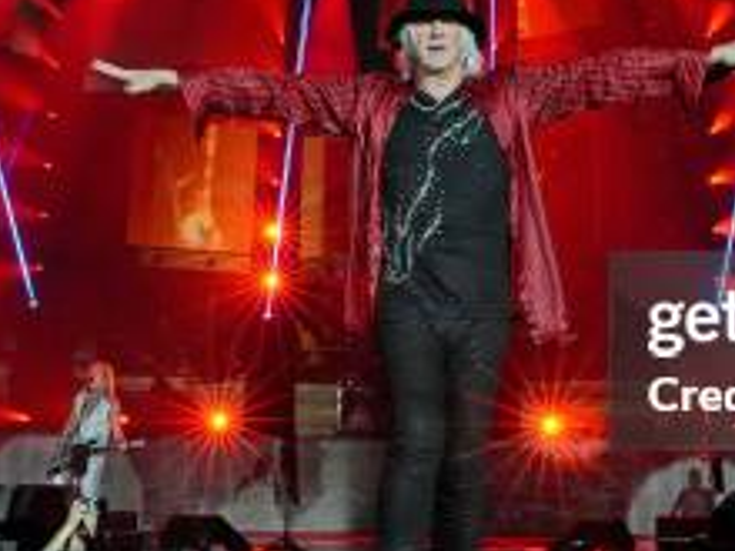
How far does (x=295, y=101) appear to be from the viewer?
15.2ft

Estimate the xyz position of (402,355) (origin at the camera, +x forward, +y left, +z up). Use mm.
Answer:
(4349, -92, -206)

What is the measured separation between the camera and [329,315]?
28.3 metres

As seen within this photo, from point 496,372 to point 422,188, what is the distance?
52 centimetres

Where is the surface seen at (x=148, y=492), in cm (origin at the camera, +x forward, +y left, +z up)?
(2167, 279, -275)

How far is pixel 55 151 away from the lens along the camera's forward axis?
29598 millimetres

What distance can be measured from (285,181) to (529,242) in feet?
89.4

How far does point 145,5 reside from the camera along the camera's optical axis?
26336mm

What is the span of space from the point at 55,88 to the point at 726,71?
2554cm

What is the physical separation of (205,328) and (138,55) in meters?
5.55

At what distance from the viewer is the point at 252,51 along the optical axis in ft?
87.6

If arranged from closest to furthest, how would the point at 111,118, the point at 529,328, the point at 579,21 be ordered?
the point at 529,328 < the point at 579,21 < the point at 111,118

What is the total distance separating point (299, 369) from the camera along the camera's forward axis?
25694 mm

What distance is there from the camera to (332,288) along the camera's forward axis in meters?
29.3

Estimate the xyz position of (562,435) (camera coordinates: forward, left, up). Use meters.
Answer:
(22.31, -2.60, -2.12)

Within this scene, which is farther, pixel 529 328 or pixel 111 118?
pixel 111 118

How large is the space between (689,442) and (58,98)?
13772 millimetres

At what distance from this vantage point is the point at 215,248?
102 feet

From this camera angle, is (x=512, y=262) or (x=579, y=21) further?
(x=579, y=21)

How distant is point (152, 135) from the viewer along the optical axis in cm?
3075

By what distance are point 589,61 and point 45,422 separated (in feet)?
70.4

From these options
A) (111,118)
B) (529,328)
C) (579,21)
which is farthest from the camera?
(111,118)

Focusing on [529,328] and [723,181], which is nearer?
[529,328]
